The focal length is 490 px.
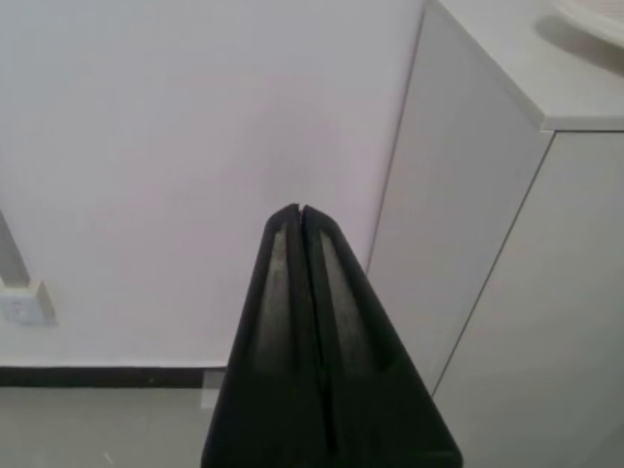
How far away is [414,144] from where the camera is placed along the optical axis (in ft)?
1.955

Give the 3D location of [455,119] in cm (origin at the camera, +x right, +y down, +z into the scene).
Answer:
(13.5, -10.9, 48.2)

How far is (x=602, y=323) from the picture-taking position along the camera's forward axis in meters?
0.493

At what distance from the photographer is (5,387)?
36.00 inches

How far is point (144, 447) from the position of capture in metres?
0.886

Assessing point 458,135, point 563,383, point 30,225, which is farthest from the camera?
point 30,225

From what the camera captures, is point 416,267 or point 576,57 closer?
point 576,57

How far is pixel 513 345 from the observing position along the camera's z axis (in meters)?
0.501

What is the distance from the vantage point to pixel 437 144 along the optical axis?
52.9 cm

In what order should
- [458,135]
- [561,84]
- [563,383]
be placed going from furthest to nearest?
[563,383]
[458,135]
[561,84]

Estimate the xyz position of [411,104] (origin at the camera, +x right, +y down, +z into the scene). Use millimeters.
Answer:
(118, -157, 607)

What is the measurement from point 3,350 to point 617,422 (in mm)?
996

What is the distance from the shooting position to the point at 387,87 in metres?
0.628

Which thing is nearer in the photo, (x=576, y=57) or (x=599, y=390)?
(x=576, y=57)

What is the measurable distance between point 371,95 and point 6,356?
0.814m

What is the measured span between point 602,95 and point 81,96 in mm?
543

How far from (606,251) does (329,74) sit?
1.176 ft

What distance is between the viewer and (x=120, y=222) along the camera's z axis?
706 millimetres

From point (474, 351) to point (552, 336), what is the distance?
76 millimetres

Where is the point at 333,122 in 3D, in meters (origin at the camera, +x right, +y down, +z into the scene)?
(0.026, -0.146, 0.647)

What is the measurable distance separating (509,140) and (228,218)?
44.0 cm

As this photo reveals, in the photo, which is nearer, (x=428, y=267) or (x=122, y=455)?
(x=428, y=267)

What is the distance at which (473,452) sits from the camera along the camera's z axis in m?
0.679
